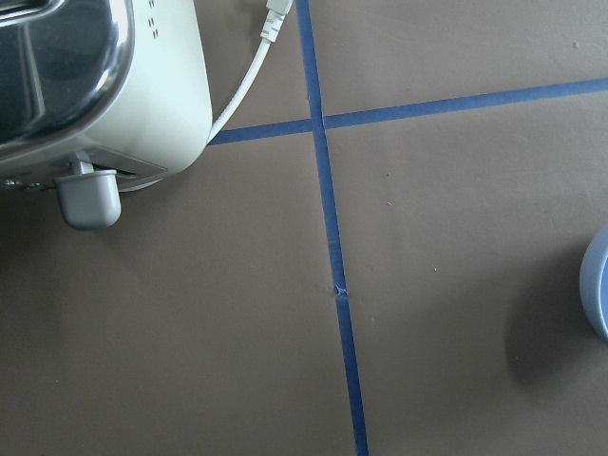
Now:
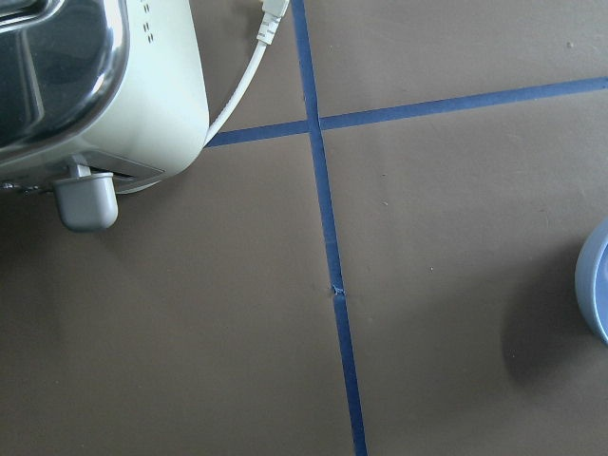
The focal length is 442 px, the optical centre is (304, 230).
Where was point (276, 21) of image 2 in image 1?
[281, 18]
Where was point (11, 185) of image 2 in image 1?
[13, 182]
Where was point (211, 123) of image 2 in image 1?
[214, 121]
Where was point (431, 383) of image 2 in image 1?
[434, 384]
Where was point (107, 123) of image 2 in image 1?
[111, 119]
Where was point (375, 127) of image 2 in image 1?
[379, 126]
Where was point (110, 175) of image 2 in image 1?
[113, 172]
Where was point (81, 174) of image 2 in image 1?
[84, 171]
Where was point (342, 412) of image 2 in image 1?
[344, 413]
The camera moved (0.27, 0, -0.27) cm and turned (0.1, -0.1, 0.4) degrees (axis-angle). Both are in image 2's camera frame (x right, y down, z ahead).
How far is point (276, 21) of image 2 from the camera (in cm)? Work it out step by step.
In image 1: (281, 18)
Lens distortion: small
With the camera's turn undone = (281, 18) rotated by (-0.1, 0.1, -0.4) degrees = (280, 19)
Parallax in x = 280 - 276 = 4 px, too small to triangulate
Depth by eye ~ 33.1 cm
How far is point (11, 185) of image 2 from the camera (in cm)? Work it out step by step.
In image 1: (13, 182)
Lens distortion: small
With the camera's turn undone = (13, 182) rotated by (-0.1, 0.1, -0.4) degrees = (14, 185)
Parallax in x = 14 - 11 = 3 px, too small to triangulate
Depth by eye ~ 21.1 cm
